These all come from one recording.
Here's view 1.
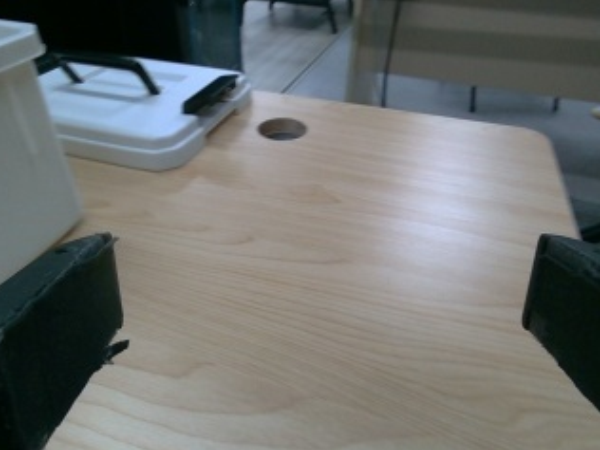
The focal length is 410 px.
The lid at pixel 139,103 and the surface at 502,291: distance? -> ~13.3 in
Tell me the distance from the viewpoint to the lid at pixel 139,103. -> ~15.0 in
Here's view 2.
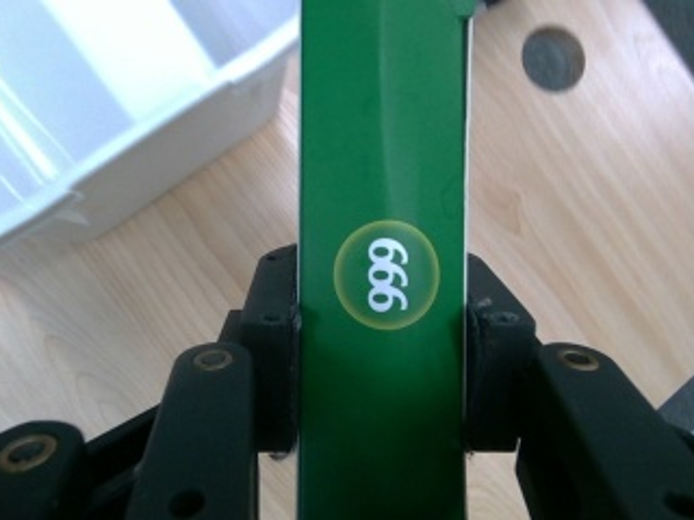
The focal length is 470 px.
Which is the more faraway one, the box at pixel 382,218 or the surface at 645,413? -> the box at pixel 382,218
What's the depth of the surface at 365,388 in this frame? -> ~3.2 in
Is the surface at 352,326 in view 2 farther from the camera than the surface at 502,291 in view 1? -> no
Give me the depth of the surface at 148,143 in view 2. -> ~7.2 in
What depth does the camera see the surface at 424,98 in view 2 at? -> ~3.4 in
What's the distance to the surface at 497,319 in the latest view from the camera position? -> ~3.1 in
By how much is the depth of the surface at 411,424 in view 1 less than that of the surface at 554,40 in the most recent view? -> 6.3 in
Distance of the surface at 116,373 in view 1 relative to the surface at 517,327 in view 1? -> ~8.4 in
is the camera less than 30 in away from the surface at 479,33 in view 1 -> no
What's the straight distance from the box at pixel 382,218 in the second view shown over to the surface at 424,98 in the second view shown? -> ~0.9 in
